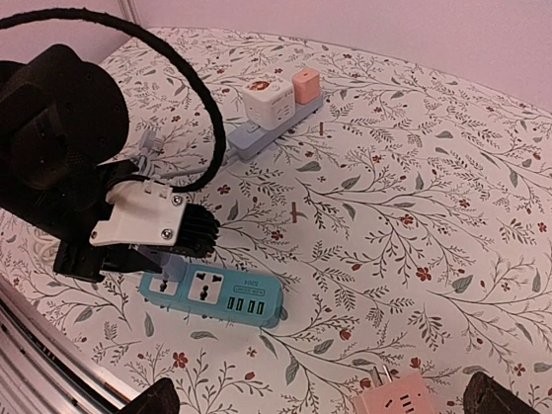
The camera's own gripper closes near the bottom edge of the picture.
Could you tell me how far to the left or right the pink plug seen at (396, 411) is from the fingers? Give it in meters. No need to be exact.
Approximately 0.07 m to the right.
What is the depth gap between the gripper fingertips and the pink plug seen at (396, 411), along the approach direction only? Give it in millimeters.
It's 97 mm.
